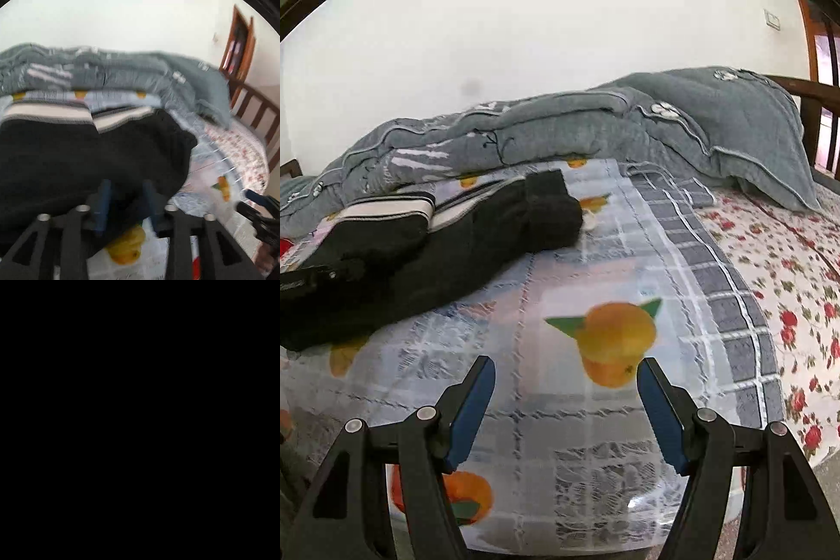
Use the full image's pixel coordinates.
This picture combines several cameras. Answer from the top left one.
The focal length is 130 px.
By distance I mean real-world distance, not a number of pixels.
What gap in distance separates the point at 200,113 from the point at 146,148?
18.62 inches

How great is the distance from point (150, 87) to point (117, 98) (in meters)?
0.151

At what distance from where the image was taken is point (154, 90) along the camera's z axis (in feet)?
1.755

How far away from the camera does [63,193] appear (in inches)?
4.77

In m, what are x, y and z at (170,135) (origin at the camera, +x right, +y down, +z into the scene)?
(0.062, -0.009, 0.267)

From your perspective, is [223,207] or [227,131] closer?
[223,207]

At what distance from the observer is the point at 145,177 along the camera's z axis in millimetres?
191

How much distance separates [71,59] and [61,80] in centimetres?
9.1

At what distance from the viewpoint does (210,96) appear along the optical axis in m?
0.537

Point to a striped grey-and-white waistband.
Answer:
(47,115)

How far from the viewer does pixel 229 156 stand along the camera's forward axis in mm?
352

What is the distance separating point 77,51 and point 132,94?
0.287 m

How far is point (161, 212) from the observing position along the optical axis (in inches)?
2.83

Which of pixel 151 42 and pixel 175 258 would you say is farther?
pixel 151 42

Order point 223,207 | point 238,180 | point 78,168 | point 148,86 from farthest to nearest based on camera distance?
1. point 148,86
2. point 238,180
3. point 223,207
4. point 78,168

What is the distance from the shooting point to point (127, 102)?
1.557ft

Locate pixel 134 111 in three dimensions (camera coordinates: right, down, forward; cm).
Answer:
(-1.2, -6.8, 32.0)

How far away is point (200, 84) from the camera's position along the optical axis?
0.565 meters
